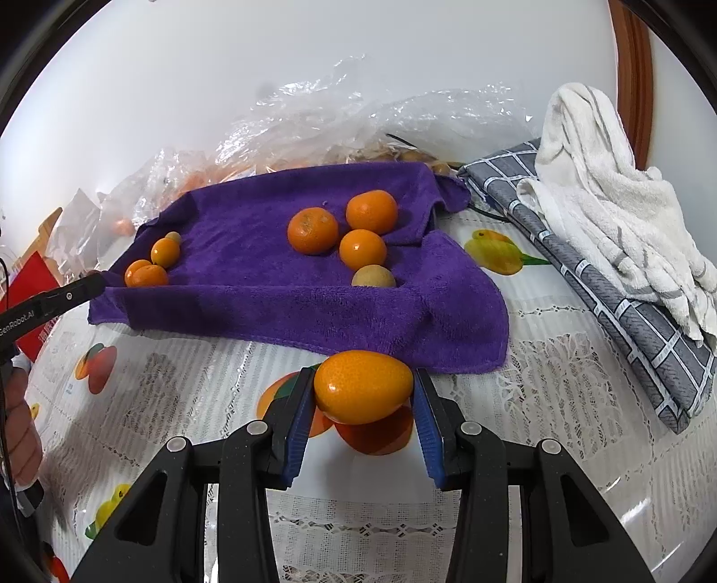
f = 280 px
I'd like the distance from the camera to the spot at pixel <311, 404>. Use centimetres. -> approx. 10.1 centimetres
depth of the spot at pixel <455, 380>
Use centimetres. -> approx. 13.5 centimetres
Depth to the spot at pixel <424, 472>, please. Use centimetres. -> approx. 10.5 centimetres
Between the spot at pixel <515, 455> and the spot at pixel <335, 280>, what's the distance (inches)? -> approx. 6.2 inches
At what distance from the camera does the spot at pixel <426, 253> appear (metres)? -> approx. 0.169 metres
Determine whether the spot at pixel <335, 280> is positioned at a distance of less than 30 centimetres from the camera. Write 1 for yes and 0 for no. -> 1
